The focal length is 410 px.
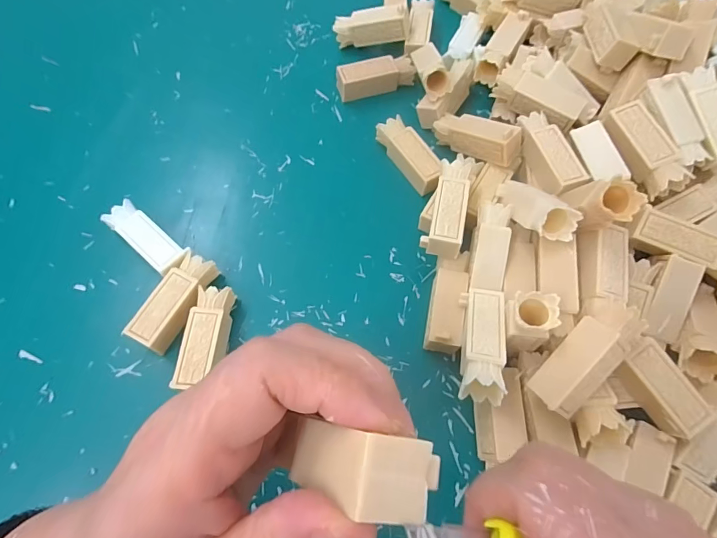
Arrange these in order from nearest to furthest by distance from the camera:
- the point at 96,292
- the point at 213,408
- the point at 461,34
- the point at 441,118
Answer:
the point at 213,408, the point at 96,292, the point at 441,118, the point at 461,34

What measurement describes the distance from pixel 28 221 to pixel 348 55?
280 millimetres

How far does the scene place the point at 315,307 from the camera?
263 millimetres

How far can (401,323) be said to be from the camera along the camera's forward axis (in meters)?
0.260

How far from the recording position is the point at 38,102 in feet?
1.091

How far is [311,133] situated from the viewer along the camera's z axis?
32.1cm

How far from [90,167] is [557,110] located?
339mm

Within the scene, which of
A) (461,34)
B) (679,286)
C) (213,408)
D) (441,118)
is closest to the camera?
(213,408)

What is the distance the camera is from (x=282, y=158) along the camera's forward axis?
31.0cm

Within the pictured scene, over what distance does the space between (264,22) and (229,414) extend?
384 mm

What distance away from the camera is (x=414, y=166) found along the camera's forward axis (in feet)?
0.944

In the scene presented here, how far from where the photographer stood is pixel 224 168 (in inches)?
12.07

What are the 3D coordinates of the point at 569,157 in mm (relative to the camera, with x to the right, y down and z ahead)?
(137, -72, 266)

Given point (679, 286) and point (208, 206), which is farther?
point (208, 206)

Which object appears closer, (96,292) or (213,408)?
(213,408)

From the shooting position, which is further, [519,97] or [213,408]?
[519,97]

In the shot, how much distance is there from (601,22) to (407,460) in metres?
0.335

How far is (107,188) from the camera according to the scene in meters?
0.300

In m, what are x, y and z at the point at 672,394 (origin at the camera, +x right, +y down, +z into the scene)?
(0.158, 0.064, 0.207)

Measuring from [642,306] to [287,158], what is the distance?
25.1 centimetres

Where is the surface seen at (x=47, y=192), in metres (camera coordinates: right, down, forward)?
(-0.226, -0.056, 0.298)

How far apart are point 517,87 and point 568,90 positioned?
34 mm

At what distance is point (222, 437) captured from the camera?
0.099 metres
